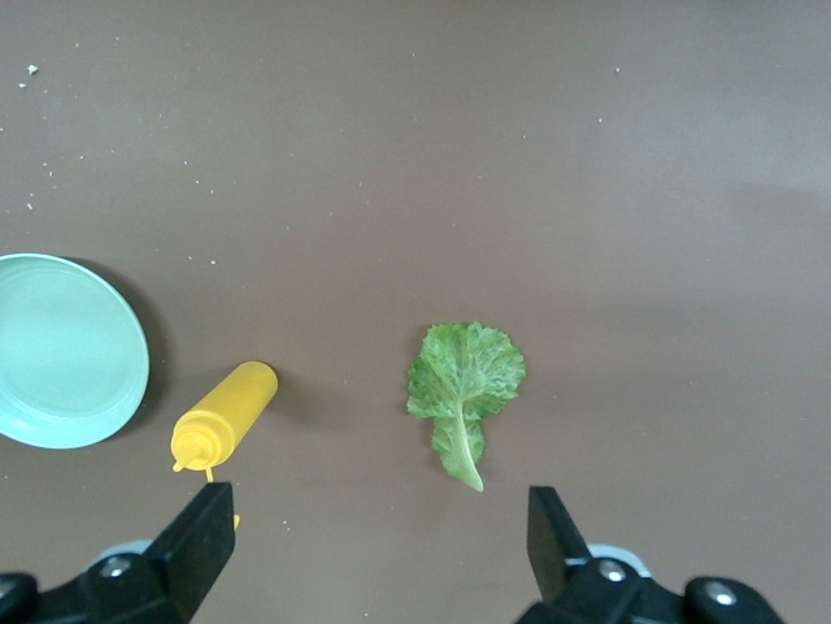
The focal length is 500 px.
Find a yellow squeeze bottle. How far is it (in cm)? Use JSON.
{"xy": [209, 432], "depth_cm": 36.7}
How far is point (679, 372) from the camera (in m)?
0.524
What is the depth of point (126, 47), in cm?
45.0
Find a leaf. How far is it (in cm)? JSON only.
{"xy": [465, 373], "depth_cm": 50.2}
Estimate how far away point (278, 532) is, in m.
0.562
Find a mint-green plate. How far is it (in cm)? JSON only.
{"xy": [73, 345], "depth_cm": 50.6}
